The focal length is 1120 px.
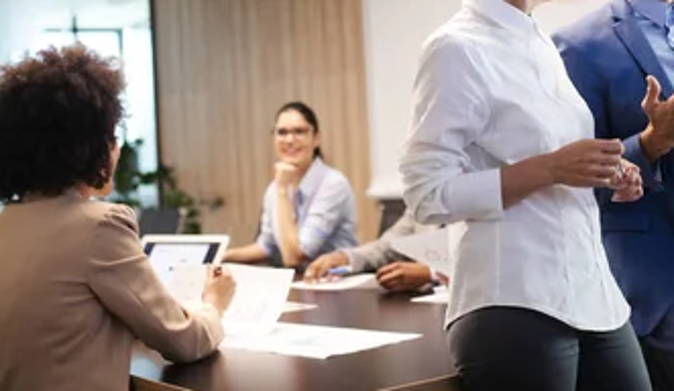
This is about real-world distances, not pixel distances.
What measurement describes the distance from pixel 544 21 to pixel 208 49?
11.1ft

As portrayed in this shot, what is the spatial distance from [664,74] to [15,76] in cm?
140

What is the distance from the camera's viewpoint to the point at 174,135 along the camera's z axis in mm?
8761

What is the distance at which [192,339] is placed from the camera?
2.45m

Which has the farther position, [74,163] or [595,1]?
[595,1]

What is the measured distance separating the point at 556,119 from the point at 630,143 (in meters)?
0.25

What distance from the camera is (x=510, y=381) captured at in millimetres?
1971

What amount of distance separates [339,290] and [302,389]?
1.60 m

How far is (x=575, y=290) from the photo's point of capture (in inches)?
79.4

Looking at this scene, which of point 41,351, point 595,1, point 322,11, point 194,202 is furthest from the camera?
point 194,202

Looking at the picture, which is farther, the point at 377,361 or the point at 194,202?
the point at 194,202

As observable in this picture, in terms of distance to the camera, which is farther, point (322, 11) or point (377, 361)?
point (322, 11)

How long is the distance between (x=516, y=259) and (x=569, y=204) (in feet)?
0.53

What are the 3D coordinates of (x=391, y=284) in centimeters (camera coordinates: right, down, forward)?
(17, 27, 349)

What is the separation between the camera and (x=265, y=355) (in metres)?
2.56

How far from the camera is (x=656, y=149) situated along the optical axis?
7.31ft

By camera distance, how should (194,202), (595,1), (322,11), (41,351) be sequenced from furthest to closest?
(194,202)
(322,11)
(595,1)
(41,351)

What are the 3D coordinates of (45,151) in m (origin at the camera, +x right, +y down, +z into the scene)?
(-0.60, -0.09, 2.32)

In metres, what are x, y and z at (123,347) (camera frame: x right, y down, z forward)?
(-0.44, 0.31, 2.32)

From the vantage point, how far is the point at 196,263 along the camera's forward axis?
10.6 ft

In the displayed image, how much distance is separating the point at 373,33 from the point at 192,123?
2.35 metres

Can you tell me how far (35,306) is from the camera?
7.34 feet

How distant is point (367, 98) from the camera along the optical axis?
6689 mm
